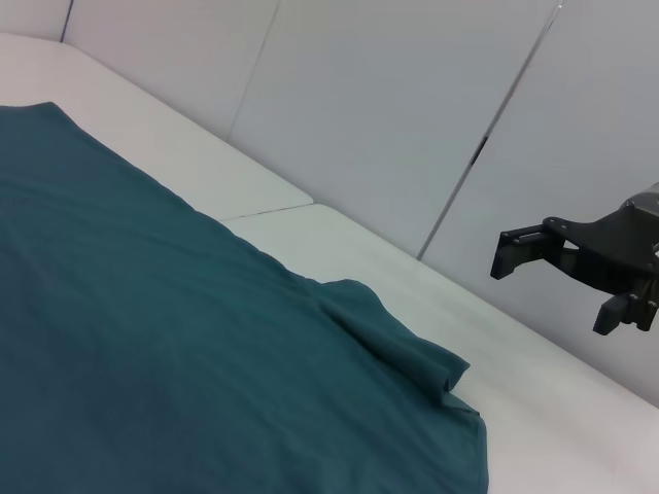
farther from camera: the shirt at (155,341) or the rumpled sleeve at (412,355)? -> the rumpled sleeve
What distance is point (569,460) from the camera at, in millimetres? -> 589 millimetres
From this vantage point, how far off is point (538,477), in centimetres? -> 54 centimetres
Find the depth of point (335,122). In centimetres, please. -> 95 centimetres
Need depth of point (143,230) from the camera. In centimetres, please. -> 64 centimetres
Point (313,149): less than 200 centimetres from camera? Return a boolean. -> true
